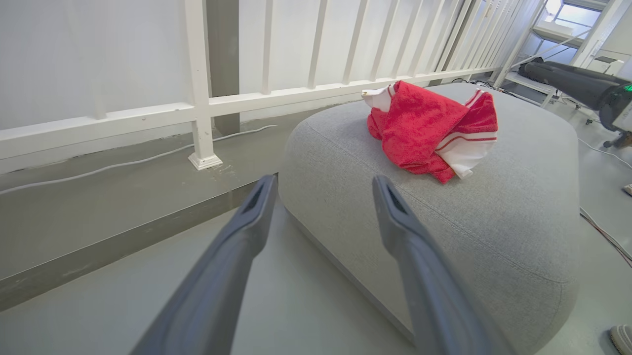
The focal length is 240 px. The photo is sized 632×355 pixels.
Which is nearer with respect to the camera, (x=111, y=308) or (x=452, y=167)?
(x=452, y=167)

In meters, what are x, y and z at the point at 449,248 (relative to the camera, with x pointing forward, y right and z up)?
(0.334, 0.189, -0.112)

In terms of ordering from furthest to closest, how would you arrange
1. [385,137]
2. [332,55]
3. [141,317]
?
[332,55] → [141,317] → [385,137]

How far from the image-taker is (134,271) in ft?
1.643

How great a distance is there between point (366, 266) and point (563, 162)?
0.481 meters

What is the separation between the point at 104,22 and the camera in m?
0.581

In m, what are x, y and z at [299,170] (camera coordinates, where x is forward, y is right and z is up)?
(0.510, -0.033, -0.004)

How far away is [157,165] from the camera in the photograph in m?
0.676

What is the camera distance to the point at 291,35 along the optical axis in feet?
3.242

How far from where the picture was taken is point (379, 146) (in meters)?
0.436

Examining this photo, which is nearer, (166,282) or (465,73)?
(166,282)

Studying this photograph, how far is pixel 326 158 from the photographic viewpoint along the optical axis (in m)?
0.459

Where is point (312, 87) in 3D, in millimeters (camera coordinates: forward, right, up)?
(862, -8, 294)

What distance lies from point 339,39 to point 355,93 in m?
0.248

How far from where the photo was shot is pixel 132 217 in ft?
1.727

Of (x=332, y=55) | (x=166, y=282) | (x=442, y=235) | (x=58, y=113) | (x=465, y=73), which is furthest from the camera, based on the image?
(x=465, y=73)

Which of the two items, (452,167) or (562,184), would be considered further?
(562,184)

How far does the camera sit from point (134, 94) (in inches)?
28.03

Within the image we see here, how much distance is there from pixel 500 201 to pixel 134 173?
2.684 ft

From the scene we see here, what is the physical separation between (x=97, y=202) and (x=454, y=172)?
0.746m

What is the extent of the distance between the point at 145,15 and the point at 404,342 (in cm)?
102.7

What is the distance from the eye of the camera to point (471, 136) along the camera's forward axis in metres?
0.348

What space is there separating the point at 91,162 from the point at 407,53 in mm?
1392
